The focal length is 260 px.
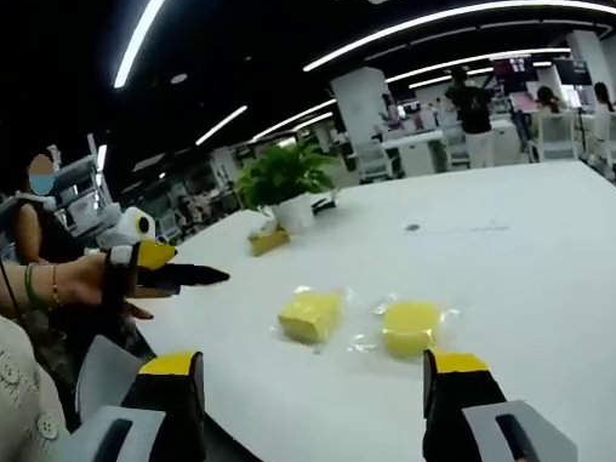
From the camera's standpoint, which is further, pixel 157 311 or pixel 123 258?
pixel 157 311

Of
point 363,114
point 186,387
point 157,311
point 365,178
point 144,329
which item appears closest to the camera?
point 186,387

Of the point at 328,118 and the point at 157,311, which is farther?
the point at 328,118

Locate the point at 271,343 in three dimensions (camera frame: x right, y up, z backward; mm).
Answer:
(-64, -191, -404)

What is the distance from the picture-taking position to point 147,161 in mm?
4785

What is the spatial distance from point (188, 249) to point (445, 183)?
4.689 feet

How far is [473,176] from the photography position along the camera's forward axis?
0.86m

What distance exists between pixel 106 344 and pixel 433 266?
613 mm

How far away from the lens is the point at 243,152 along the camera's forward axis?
5.51m

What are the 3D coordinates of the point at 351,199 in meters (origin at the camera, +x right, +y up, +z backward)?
(0.192, 0.142, -1.132)

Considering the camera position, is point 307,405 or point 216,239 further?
point 216,239

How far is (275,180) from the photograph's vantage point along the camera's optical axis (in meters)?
0.81

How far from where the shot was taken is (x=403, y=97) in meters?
4.99

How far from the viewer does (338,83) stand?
16.283 feet

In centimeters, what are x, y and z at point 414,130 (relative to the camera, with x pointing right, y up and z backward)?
(227.7, 220.3, -492.4)

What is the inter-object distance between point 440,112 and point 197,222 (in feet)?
19.12

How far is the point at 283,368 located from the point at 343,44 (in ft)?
14.92

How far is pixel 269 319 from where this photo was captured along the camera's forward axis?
18.81 inches

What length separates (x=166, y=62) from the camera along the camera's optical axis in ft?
8.04

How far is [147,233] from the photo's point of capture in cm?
31.1

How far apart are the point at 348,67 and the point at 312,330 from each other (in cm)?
586.4

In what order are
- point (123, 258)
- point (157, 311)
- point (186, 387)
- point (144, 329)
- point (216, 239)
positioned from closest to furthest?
point (186, 387)
point (123, 258)
point (144, 329)
point (157, 311)
point (216, 239)

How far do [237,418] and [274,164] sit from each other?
0.75 metres
